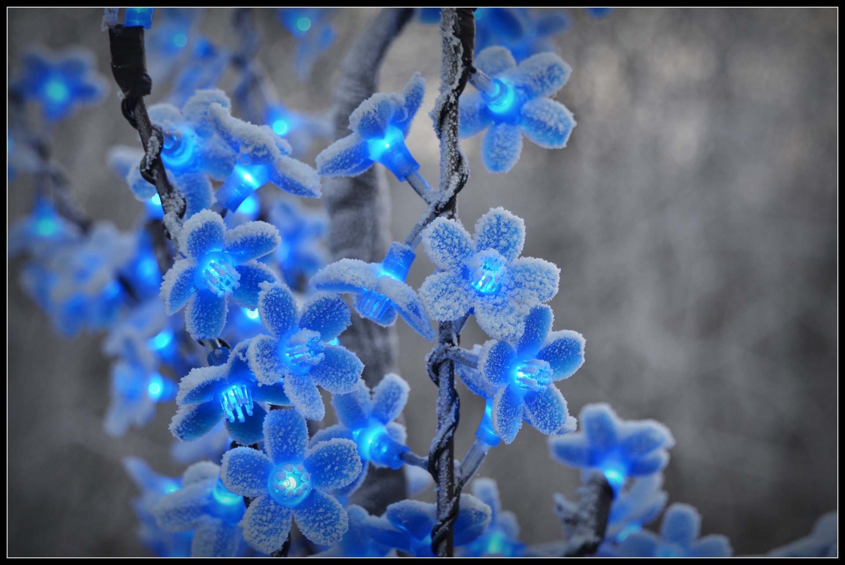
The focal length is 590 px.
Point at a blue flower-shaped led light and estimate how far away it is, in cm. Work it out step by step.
Location: (292, 483)
Endpoints: (276, 549), (292, 410)
Span in pixels = √((292 − 276)² + (549 − 410)²) = 140 px
True span ≈ 4.2 cm
Distance = focal length × true span ÷ span in pixels = 590 × 4.2 ÷ 140 = 17.7 cm
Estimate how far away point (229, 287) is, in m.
0.17
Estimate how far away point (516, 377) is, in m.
0.17
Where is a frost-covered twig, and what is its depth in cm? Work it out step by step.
Location: (447, 206)
Endpoints: (443, 553), (451, 8)
Span in pixels = √((451 − 443)² + (553 − 8)²) = 545 px
True span ≈ 17.2 cm
Distance = focal length × true span ÷ span in pixels = 590 × 17.2 ÷ 545 = 18.6 cm
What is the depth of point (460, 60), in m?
0.19
